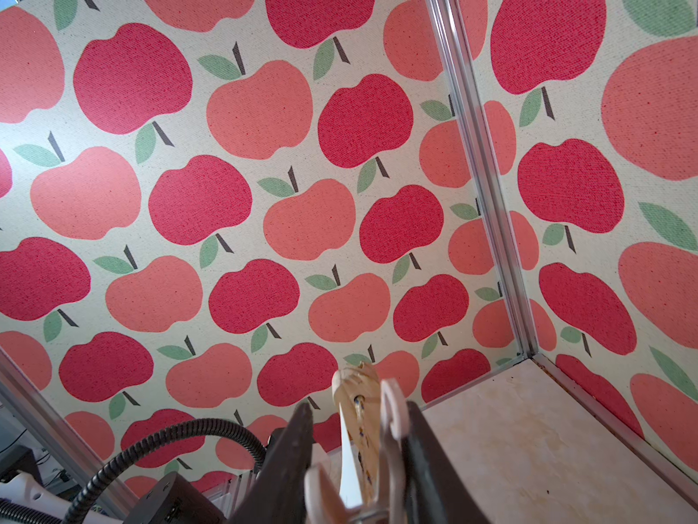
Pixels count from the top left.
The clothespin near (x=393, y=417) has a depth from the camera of 0.083 metres.
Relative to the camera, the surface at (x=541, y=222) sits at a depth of 0.522 metres.
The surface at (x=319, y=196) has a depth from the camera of 0.580 metres.
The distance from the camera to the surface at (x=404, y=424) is 0.081 metres.
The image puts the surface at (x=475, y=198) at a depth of 0.623 metres.
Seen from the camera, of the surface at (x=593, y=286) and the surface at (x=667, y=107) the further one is the surface at (x=593, y=286).
